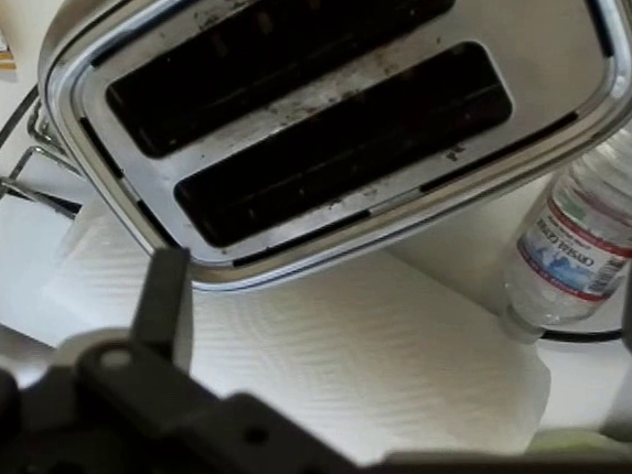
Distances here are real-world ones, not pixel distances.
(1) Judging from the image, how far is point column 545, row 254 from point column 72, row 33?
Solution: Somewhere around 30.5 cm.
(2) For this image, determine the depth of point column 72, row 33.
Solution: It's about 30.0 cm away.
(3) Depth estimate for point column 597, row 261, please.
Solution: It's about 47.4 cm away.
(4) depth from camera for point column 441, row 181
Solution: Looks like 32.1 cm.
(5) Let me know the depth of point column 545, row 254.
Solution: It's 48.5 cm away.
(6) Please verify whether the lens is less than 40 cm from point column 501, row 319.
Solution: no
